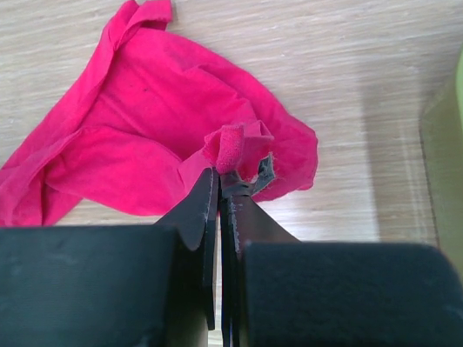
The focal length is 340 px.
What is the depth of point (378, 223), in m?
0.383
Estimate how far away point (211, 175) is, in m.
0.134
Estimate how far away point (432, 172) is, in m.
0.336
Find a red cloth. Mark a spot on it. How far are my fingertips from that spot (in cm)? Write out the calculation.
Where the fingertips would meet: pixel (220, 179), depth ≈ 14.9 cm
Red cloth: pixel (158, 110), depth ≈ 46.8 cm
Forward = object depth - fingertip depth = 46.8 - 14.9 = 31.9 cm
Right of the fingertips ≈ -9.0 cm
Down from the fingertips ≈ -5.6 cm
Distance = √(forward² + right² + down²) = √(31.9² + (-9.0)² + (-5.6)²) = 33.6 cm
